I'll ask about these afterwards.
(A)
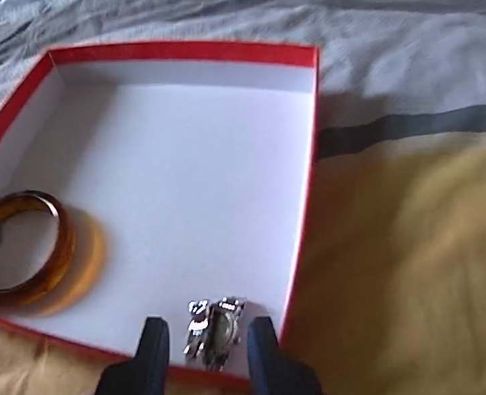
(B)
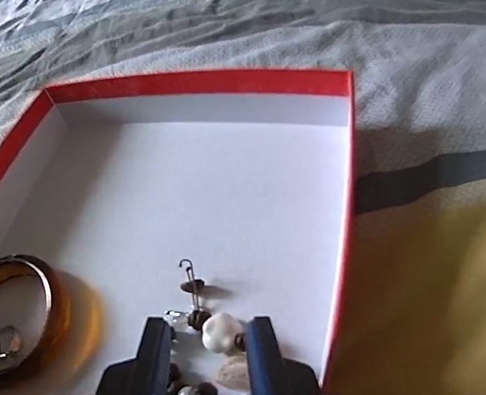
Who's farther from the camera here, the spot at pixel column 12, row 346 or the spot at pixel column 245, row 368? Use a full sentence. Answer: Of the spot at pixel column 12, row 346 and the spot at pixel column 245, row 368, the more distant from the viewpoint is the spot at pixel column 12, row 346.
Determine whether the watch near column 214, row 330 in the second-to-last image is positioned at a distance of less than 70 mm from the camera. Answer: Nope.
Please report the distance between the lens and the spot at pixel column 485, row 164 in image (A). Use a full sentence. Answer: The spot at pixel column 485, row 164 in image (A) sits 224 mm from the camera.
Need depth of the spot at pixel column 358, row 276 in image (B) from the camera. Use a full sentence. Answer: The spot at pixel column 358, row 276 in image (B) sits 171 mm from the camera.
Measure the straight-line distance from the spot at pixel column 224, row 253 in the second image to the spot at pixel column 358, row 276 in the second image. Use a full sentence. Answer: A string stretched from the spot at pixel column 224, row 253 in the second image to the spot at pixel column 358, row 276 in the second image would measure 64 mm.
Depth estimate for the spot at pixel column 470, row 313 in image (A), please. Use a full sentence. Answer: The spot at pixel column 470, row 313 in image (A) has a depth from the camera of 169 mm.
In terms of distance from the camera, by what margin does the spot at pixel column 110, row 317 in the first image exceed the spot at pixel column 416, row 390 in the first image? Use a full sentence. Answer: Seen from the camera, the spot at pixel column 110, row 317 in the first image lies further off than the spot at pixel column 416, row 390 in the first image by about 41 mm.
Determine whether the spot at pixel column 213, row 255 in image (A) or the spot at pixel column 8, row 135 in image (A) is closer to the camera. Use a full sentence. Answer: Comparing how far the spot at pixel column 213, row 255 in image (A) and the spot at pixel column 8, row 135 in image (A) are from the camera, the nearer is the spot at pixel column 213, row 255 in image (A).
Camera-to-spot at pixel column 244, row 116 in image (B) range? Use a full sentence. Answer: Seen from the camera, the spot at pixel column 244, row 116 in image (B) lies at a depth of 246 mm.
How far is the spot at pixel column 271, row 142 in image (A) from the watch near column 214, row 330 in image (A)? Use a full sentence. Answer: A straight line from the spot at pixel column 271, row 142 in image (A) to the watch near column 214, row 330 in image (A) would be 125 mm long.
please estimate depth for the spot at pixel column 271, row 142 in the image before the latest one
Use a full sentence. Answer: Measured from the camera, the spot at pixel column 271, row 142 in the image before the latest one is 254 mm away.
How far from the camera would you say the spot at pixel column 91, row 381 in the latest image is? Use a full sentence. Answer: The range from the camera to the spot at pixel column 91, row 381 in the latest image is 161 mm.
